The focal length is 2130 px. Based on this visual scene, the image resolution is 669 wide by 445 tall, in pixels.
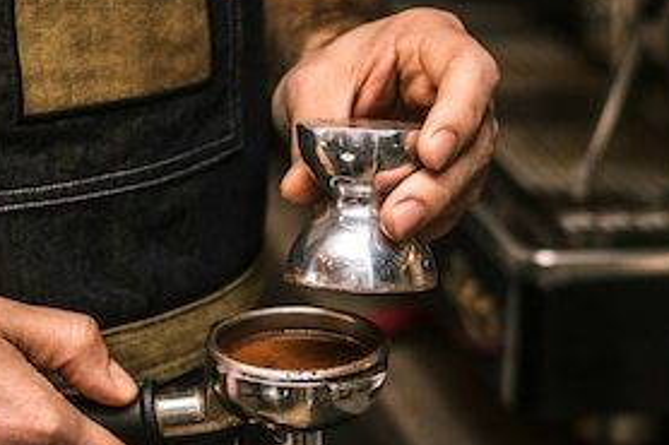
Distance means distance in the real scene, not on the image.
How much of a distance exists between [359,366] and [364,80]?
264 millimetres

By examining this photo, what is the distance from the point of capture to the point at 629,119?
6.15 ft

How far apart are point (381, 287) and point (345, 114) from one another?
7.3 inches

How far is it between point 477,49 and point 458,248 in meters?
0.55

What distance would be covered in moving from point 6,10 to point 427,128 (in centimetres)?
22

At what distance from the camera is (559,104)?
1.93 metres

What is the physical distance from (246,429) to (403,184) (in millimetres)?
137

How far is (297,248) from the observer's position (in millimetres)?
1012

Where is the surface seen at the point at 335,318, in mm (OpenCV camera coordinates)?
(1, 45, 998)

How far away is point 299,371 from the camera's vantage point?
929mm

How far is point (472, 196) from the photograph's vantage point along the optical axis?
108cm

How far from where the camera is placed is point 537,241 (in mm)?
1510

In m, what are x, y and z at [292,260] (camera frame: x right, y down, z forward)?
(-0.02, 0.02, 1.01)

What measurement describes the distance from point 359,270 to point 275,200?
4.20 feet

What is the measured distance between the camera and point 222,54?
1.19 meters

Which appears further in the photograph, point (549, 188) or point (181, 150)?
point (549, 188)

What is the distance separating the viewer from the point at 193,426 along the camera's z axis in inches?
38.9

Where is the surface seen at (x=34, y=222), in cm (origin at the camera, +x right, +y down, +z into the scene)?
(-15, 0, 110)

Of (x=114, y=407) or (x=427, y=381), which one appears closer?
(x=114, y=407)

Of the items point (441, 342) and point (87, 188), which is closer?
point (87, 188)

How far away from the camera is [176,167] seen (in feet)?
3.78
